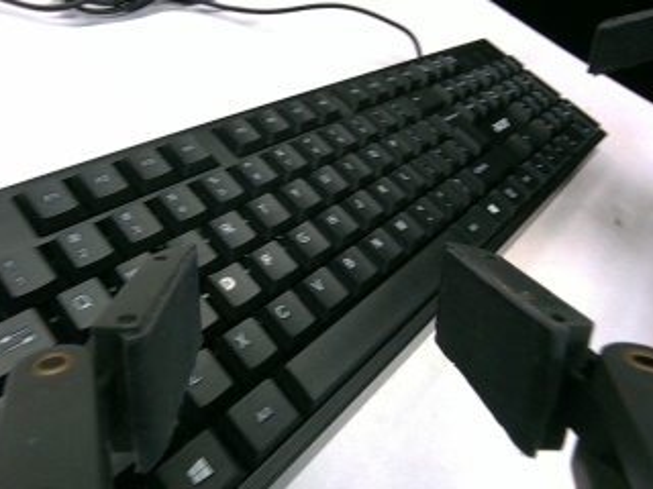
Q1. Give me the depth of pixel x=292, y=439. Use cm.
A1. 13.3

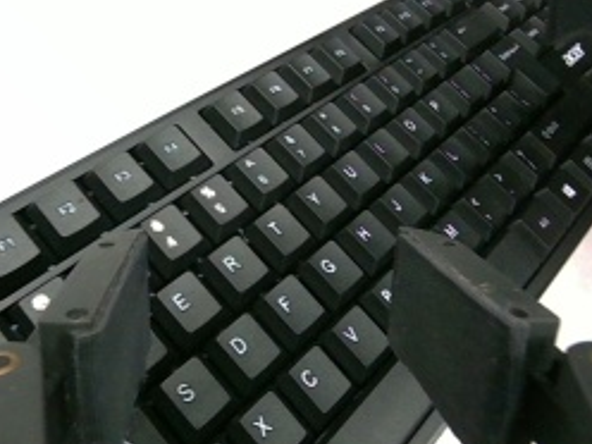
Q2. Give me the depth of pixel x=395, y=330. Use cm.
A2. 10.7

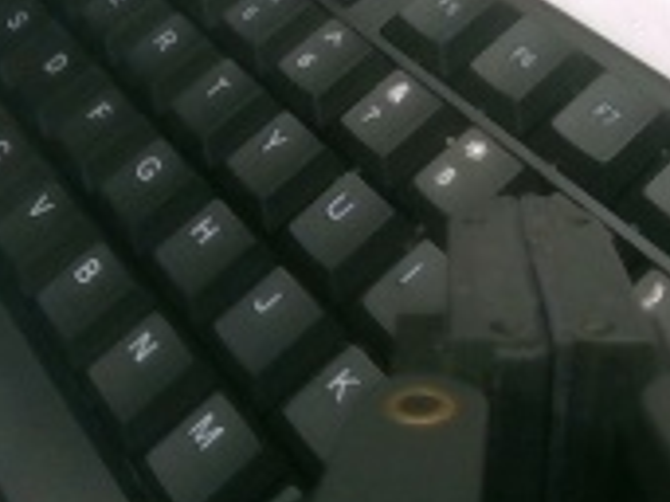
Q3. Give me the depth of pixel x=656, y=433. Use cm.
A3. 6.4

